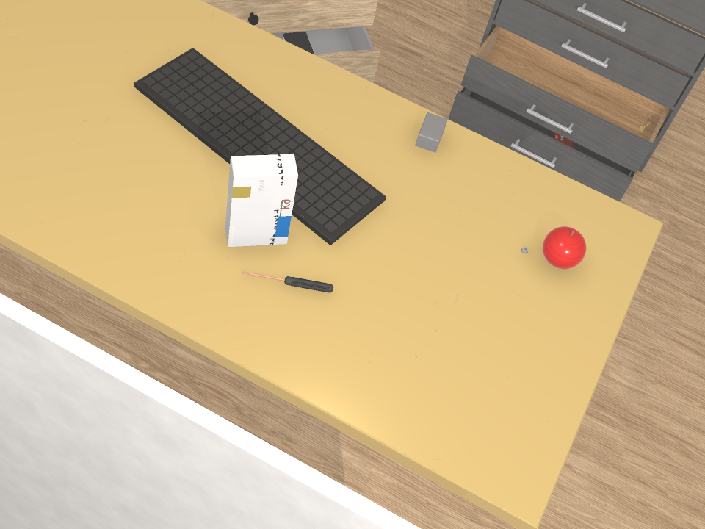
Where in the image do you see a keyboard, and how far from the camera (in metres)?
(260, 132), 1.537 metres

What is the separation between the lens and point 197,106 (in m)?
1.549

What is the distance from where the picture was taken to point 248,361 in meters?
1.315

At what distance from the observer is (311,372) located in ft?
4.329

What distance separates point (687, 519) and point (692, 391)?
1.151 ft

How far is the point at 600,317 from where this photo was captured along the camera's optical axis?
4.758 feet

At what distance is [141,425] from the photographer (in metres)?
1.111

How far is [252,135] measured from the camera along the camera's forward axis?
5.024 ft

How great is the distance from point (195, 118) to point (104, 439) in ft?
1.842

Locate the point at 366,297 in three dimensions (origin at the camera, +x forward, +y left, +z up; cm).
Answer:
(140.5, -2.0, -4.9)

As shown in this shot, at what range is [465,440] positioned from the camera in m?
1.296

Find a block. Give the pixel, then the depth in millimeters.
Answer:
(431,132), 1579 millimeters

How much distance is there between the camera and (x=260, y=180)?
51.42 inches

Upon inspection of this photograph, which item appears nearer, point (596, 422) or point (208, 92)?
point (208, 92)

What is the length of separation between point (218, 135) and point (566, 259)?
0.573 meters

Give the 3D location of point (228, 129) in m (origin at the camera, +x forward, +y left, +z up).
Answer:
(1.531, 0.198, 0.214)

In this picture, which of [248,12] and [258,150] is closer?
[258,150]

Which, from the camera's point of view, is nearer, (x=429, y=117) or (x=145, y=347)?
(x=429, y=117)

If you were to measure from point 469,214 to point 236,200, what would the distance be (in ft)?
1.302
